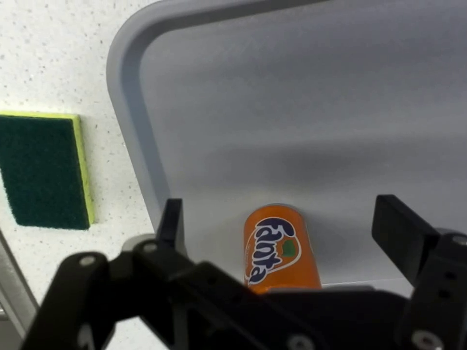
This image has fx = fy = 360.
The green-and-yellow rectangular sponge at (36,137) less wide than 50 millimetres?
Nope.
